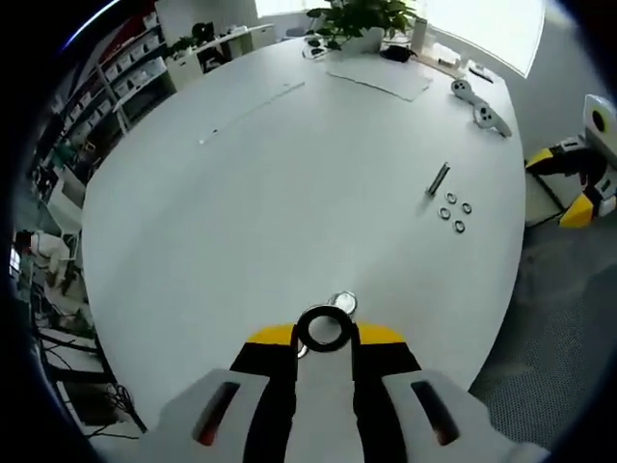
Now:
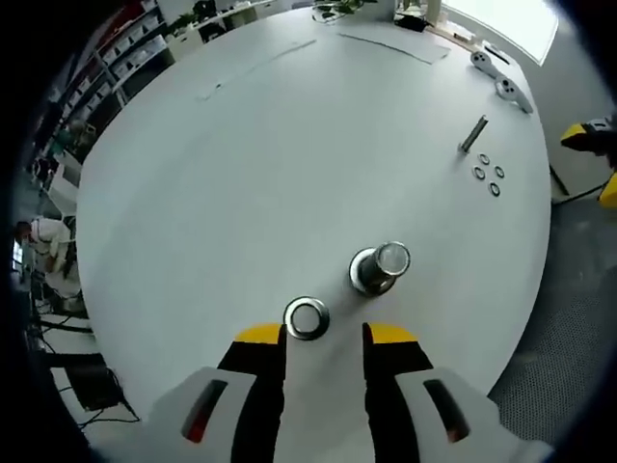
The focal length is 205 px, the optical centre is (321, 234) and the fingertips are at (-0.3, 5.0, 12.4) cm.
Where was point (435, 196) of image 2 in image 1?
[400, 240]
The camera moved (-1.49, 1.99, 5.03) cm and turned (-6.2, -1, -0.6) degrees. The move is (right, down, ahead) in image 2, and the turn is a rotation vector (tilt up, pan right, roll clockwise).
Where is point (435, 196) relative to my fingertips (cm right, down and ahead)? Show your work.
Match in image 1: (400, 240)
Lens distortion: too large to triangulate
Estimated depth ≈ 17.6 cm
Right of the camera ≈ 11.2 cm
Down from the camera ≈ -3.7 cm
Offset = (right, down, depth) - fingertips = (11.2, -3.7, 17.6) - (-0.3, 5.0, 12.4) = (11.5, -8.7, 5.2) cm
Is that point where the fingertips would close? no
